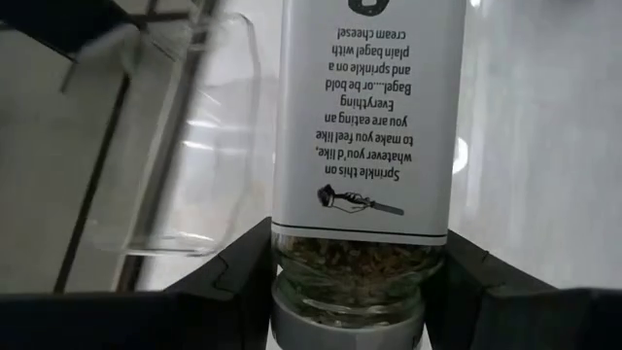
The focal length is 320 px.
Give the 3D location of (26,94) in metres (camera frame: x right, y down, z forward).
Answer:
(-1.988, -0.576, 2.161)

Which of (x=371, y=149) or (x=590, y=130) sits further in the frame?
(x=590, y=130)

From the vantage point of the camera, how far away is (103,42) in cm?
203.8

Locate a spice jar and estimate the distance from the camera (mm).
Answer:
(361, 126), 67 mm

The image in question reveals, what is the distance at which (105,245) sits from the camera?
5.246 ft

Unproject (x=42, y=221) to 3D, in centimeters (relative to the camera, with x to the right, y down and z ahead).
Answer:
(-155.5, 24.9, 178.5)

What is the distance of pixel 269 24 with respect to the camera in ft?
1.51

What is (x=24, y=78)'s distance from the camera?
7.260 ft

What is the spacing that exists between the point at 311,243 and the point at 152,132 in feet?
6.10

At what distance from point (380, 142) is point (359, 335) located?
42 millimetres

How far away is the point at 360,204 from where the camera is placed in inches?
2.61

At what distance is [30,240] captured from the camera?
5.808 ft

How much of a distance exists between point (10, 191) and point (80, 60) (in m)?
0.93

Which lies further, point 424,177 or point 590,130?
point 590,130

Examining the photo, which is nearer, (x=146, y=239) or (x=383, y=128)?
(x=383, y=128)

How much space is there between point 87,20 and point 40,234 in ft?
3.94

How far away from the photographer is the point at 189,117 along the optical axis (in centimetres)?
46.2

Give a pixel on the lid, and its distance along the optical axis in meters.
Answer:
[348,333], 0.068 meters

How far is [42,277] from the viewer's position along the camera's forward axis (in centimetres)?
167.1
